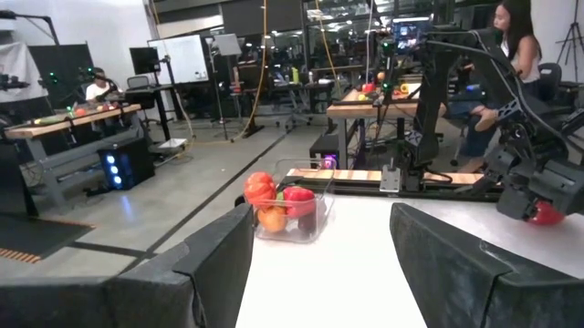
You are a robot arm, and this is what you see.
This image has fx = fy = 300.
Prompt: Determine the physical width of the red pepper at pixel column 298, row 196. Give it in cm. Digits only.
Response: 6

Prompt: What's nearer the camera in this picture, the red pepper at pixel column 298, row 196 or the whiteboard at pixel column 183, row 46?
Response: red pepper

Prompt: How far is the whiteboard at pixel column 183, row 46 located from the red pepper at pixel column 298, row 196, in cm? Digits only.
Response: 455

